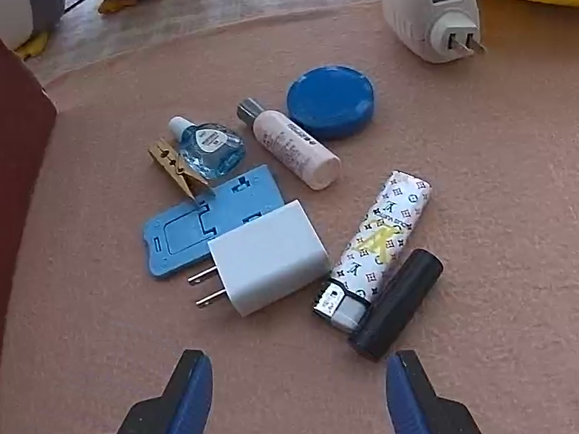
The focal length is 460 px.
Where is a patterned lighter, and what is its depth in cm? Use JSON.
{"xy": [381, 248], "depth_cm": 20.4}
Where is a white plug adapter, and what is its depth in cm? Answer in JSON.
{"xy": [433, 15], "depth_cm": 23.2}
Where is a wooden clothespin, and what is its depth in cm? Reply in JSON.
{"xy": [173, 167], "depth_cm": 24.3}
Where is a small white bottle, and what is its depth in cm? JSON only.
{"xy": [295, 152], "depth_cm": 22.6}
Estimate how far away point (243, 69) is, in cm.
29.1
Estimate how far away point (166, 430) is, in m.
0.083
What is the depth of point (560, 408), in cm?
16.5
